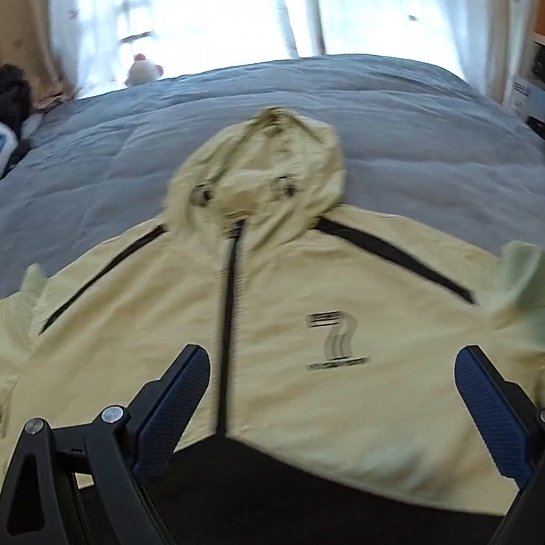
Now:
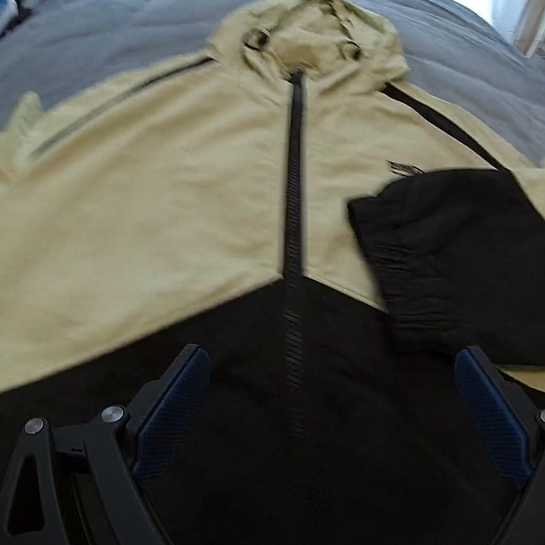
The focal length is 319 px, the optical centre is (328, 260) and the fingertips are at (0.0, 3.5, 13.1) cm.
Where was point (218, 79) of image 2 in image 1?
[166, 252]
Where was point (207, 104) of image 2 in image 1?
[158, 281]
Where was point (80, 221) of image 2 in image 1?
[81, 386]
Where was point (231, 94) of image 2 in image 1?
[176, 268]
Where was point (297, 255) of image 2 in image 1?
[224, 419]
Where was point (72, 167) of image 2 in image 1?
[70, 345]
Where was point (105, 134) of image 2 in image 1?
[88, 317]
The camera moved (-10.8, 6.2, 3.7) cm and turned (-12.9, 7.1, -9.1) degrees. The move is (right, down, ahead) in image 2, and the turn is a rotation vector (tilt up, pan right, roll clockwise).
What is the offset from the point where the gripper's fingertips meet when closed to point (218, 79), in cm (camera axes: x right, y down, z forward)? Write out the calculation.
Match in image 1: (166, 252)
Lens distortion: large, but it mostly cancels out here
Without the rotation = (166, 252) rotated by (12.9, -7.1, 9.1) degrees = (114, 143)
Parallax in x = 114 - 218 = -104 px
Pixels from centre = 114 - 328 = -214 px
Depth = (focal length · move right - pixels from centre · move ahead) / parallax = (319 · (-10.8) - (-214) · 3.7) / (-104) = (-3445.2 - (-791.8)) / (-104) = -2653.4 / (-104) = 25.5 cm
Right of the camera ≈ -10.5 cm
Down from the camera ≈ -17.2 cm
Offset = (right, down, depth) - fingertips = (-10.5, -17.2, 25.5) - (0.0, 3.5, 13.1) = (-10.5, -20.7, 12.4) cm
Between the fingers? no
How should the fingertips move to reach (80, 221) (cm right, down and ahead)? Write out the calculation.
Match in image 1: (81, 386)
Lens distortion: too large to triangulate
Depth ≈ 16.4 cm
Right of the camera ≈ -16.6 cm
Down from the camera ≈ -2.7 cm
Offset = (right, down, depth) - fingertips = (-16.6, -2.7, 16.4) - (0.0, 3.5, 13.1) = (-16.6, -6.2, 3.3) cm
Between the fingers? no
